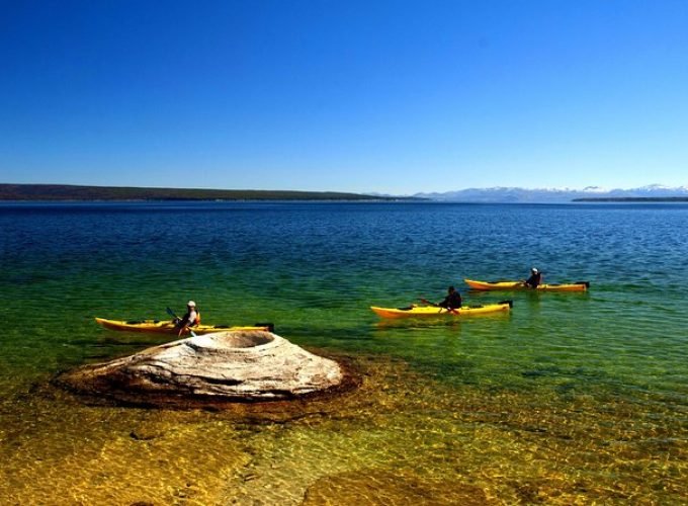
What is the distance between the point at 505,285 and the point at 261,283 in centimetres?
1777

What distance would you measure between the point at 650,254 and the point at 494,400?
2022 inches

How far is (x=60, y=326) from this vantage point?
25594mm

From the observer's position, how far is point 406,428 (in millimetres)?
14211

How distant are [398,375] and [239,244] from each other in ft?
181

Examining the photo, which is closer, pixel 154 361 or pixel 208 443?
pixel 208 443

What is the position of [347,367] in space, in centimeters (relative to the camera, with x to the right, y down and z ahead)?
(13, 424, 1919)

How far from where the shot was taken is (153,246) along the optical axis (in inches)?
2648

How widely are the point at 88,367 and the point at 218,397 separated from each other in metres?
6.23

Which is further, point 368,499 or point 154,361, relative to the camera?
point 154,361

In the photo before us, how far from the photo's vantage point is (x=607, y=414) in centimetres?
1504

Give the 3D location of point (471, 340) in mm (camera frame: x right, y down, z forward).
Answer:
(5865, 4011, 23828)

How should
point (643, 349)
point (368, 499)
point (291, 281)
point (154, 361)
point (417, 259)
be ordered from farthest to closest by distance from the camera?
point (417, 259) → point (291, 281) → point (643, 349) → point (154, 361) → point (368, 499)

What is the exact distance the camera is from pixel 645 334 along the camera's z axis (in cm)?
2403

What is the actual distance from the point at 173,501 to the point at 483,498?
645 centimetres

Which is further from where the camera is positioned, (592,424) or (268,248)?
(268,248)

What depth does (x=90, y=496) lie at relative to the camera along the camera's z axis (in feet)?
35.6

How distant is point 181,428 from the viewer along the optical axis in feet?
46.0

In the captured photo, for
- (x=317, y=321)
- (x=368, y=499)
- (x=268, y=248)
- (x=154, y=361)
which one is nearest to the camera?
(x=368, y=499)

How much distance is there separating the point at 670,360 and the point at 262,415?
51.1 feet

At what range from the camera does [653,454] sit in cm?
1262

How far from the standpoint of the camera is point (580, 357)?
2069 centimetres

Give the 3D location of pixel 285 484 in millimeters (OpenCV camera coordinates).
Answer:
(-1273, 5058, 11375)
